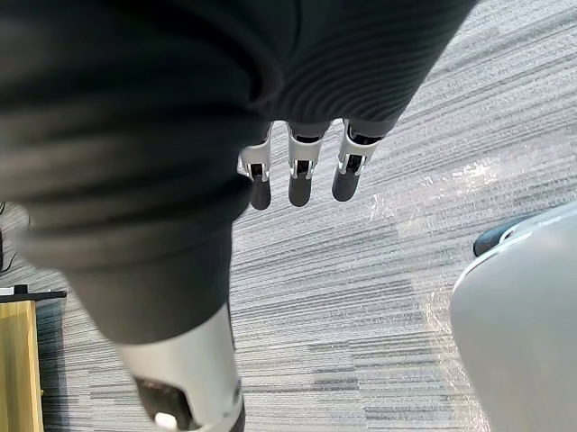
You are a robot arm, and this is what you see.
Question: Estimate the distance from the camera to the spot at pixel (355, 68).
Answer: 7.1 cm.

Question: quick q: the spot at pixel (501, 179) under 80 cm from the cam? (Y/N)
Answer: Y.

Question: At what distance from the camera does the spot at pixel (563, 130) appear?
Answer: 43.8 cm.

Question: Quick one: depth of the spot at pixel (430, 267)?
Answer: 51.0 cm.

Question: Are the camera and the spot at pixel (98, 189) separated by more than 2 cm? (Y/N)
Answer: Y.

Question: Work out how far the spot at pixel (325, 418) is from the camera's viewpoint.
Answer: 57.7 cm.

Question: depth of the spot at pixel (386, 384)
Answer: 53.0 cm.

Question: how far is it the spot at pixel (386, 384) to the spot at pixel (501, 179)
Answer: 43.1 cm.

